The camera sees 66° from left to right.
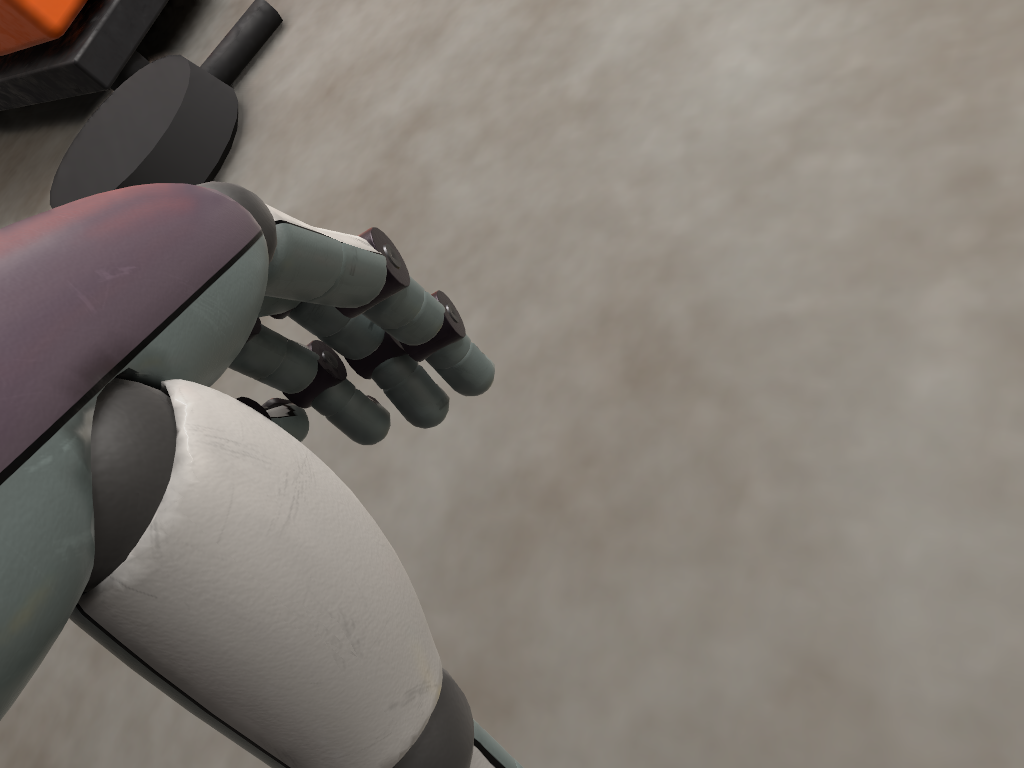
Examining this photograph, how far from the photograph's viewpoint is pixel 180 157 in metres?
1.451

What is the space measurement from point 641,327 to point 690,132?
0.855ft

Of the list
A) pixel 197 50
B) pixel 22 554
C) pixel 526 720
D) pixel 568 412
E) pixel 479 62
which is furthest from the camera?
pixel 197 50

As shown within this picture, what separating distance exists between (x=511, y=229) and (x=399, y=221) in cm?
21.3

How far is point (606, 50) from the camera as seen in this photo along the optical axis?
106.4cm

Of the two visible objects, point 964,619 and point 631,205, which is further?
point 631,205

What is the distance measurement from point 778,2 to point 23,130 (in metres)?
2.280

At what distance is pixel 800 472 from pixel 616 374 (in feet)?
0.710

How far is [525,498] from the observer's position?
798 millimetres

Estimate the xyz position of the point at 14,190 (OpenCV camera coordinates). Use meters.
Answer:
(-1.342, -0.522, 2.122)

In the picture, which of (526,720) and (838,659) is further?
(526,720)

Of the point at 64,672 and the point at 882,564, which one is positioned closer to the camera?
the point at 882,564

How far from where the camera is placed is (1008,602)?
547 mm

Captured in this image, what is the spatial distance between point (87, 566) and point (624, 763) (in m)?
0.642

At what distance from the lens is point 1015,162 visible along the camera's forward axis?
691mm

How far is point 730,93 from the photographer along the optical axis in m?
0.908

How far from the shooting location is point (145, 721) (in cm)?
93.5

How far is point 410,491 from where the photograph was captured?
0.883m

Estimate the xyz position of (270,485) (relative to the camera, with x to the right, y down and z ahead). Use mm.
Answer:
(-26, 11, 83)

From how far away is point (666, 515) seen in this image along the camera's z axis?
710mm

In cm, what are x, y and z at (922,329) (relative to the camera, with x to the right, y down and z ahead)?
(34.8, -4.6, 66.6)

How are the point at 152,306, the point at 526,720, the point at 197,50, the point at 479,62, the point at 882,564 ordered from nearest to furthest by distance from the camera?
the point at 152,306, the point at 882,564, the point at 526,720, the point at 479,62, the point at 197,50

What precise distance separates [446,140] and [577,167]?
0.267 metres
